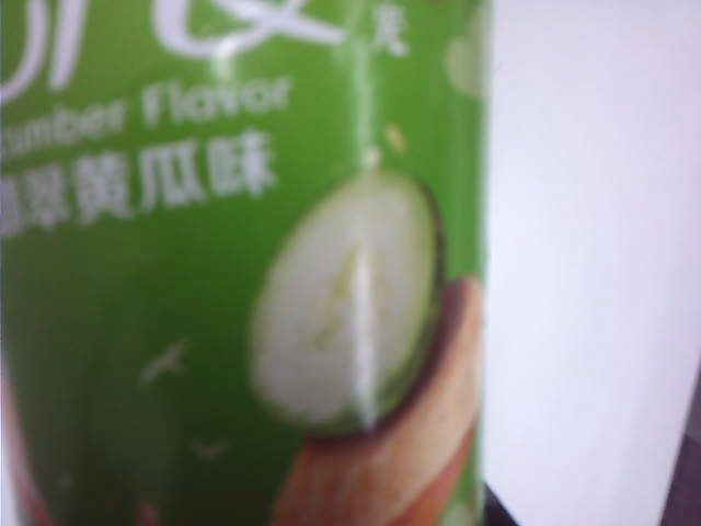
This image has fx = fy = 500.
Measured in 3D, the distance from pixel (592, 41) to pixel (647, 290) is 10.4 cm.
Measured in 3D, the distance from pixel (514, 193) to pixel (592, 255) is 4.2 cm.
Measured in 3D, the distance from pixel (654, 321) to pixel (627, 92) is 9.5 cm.
